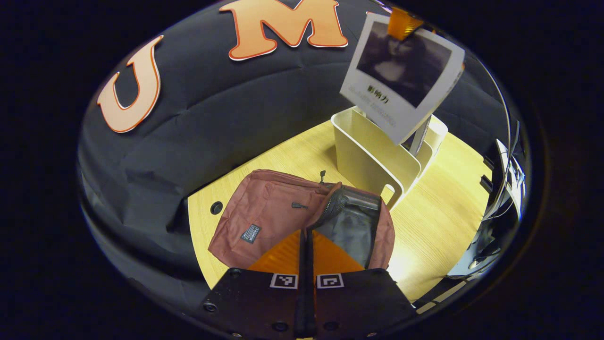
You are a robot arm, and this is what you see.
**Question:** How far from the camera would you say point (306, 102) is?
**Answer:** About 18.3 inches.

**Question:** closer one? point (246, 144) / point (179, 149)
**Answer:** Point (179, 149).

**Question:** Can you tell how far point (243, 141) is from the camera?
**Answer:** About 18.0 inches.

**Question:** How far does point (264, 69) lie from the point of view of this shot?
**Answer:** About 11.3 inches.

